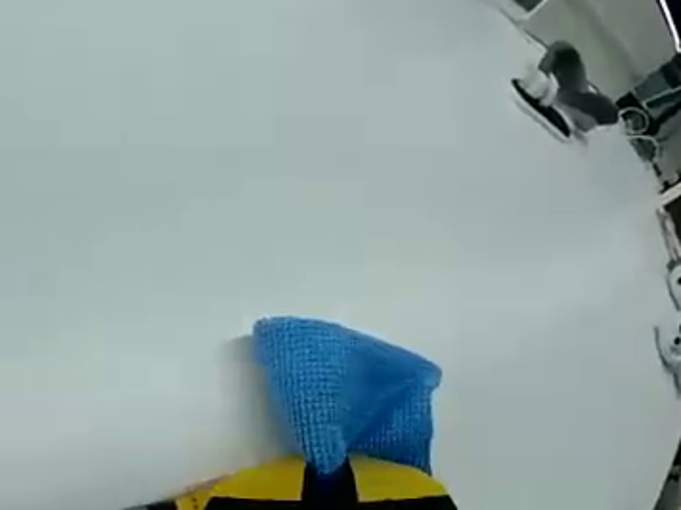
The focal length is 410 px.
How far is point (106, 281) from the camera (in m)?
0.13
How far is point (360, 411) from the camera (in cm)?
12.2
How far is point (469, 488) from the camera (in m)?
0.17
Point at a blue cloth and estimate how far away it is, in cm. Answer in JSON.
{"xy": [352, 394], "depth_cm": 12.2}
